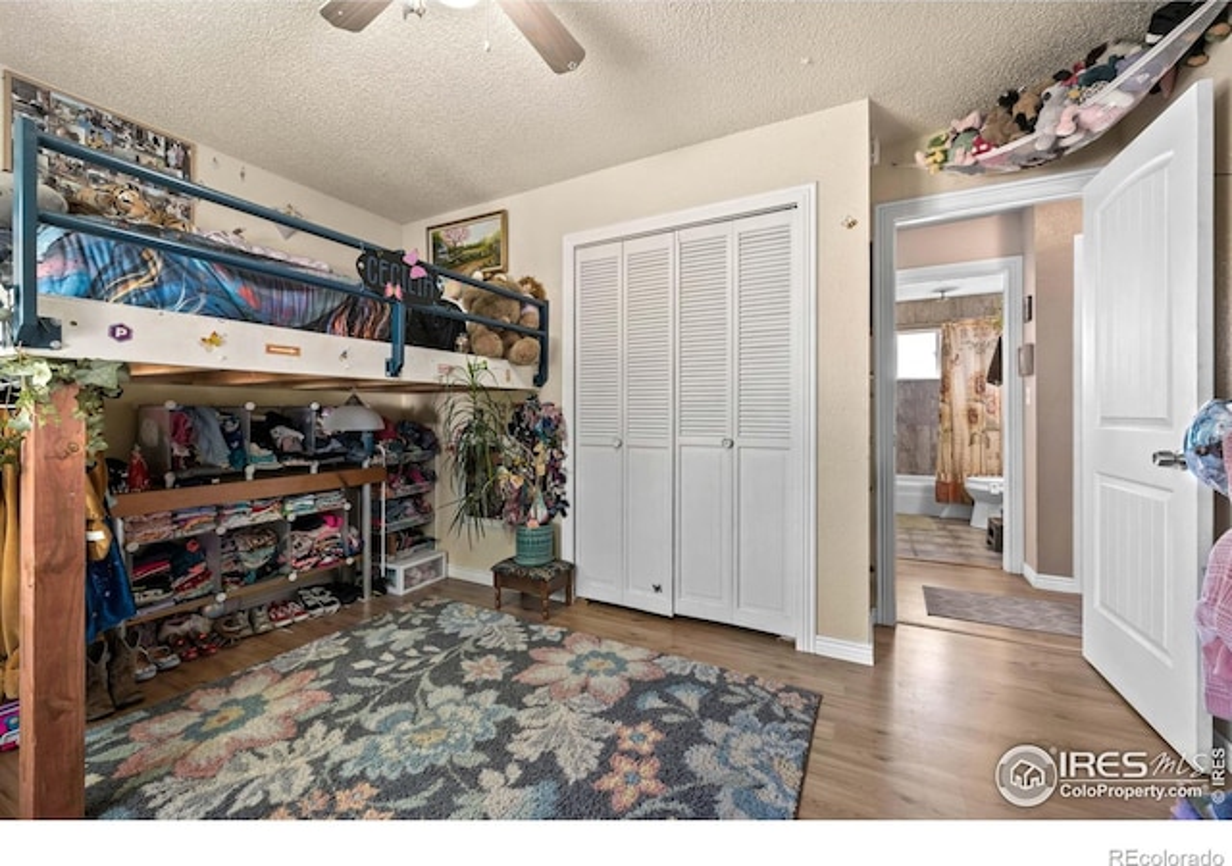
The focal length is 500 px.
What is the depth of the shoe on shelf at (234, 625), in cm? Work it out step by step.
Opposite edges: (215, 628), (248, 616)
Physical size ≈ 17.2 cm
Apparent size = sqrt((248 - 215)^2 + (628 - 616)^2) = 35 px
Distance from the camera = focal length * physical size / apparent size = 500 * 17.2 / 35 = 245.7 cm
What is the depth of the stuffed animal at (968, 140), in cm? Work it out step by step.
Opposite edges: (971, 111), (966, 164)
Physical size ≈ 22.9 cm
Apparent size = sqrt((971 - 966)^2 + (164 - 111)^2) = 53 px
Distance from the camera = focal length * physical size / apparent size = 500 * 22.9 / 53 = 216.0 cm
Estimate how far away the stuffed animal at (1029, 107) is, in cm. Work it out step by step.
Opposite edges: (1044, 82), (1022, 132)
Physical size ≈ 21.8 cm
Apparent size = sqrt((1044 - 1022)^2 + (132 - 82)^2) = 55 px
Distance from the camera = focal length * physical size / apparent size = 500 * 21.8 / 55 = 198.2 cm
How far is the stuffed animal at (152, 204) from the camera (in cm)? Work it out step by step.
Opposite edges: (105, 195), (190, 214)
Physical size ≈ 38.5 cm
Apparent size = sqrt((190 - 105)^2 + (214 - 195)^2) = 87 px
Distance from the camera = focal length * physical size / apparent size = 500 * 38.5 / 87 = 221.3 cm
